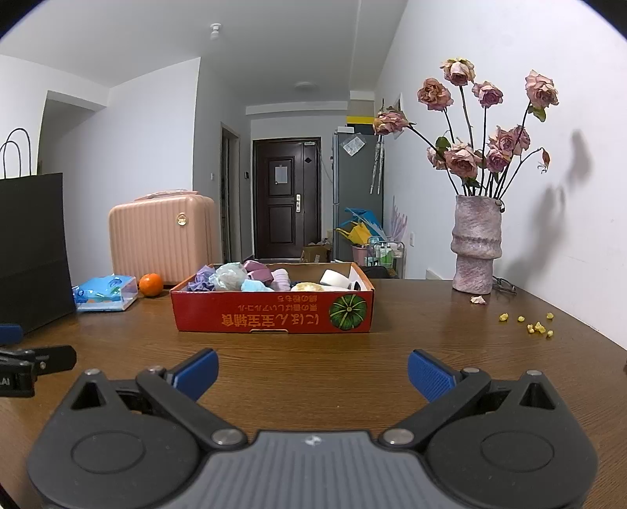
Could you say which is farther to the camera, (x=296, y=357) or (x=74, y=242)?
(x=74, y=242)

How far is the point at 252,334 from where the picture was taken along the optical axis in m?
0.45

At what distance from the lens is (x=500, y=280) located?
2.255ft

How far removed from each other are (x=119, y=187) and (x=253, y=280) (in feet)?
10.52

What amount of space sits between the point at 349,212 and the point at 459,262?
2.47 meters

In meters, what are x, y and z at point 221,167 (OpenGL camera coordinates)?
(-1.259, 1.577, -3.627)

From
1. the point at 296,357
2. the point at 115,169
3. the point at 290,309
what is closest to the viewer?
the point at 296,357

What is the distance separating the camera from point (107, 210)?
275.1 cm

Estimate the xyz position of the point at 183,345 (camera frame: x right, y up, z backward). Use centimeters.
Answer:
(-19.7, -9.5, -40.3)

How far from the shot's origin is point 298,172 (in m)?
4.70

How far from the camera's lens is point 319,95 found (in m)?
3.77

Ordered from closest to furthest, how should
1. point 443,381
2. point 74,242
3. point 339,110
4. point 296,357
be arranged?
point 443,381, point 296,357, point 74,242, point 339,110

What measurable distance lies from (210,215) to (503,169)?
2.380ft

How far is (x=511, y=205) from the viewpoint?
28.70 inches

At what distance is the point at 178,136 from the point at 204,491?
3269 millimetres

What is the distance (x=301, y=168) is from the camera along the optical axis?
15.356ft

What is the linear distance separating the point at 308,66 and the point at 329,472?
12.539 feet

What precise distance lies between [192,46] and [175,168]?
1.37m

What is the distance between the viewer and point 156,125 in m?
2.50

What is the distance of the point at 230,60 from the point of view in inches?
97.61

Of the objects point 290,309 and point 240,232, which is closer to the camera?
point 290,309

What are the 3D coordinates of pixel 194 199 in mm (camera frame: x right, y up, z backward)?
(-291, 201, -646)

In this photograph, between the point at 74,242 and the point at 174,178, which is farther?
the point at 74,242
